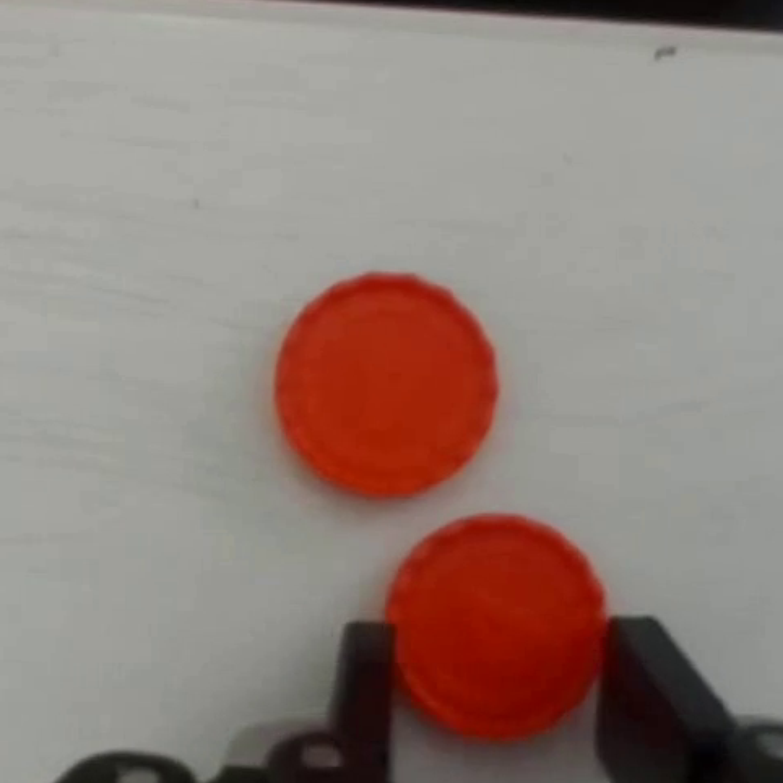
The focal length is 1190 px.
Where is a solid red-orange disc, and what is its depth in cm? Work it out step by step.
Pixel: (494, 613)
Edges: (495, 515), (495, 739)
Apparent size = 739 - 515 = 224 px
Real size ≈ 3.1 cm
Depth = focal length * real size / apparent size = 1190 * 3.1 / 224 = 16.5 cm
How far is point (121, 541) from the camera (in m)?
0.170
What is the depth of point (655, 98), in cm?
17.5
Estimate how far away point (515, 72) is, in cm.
17.4
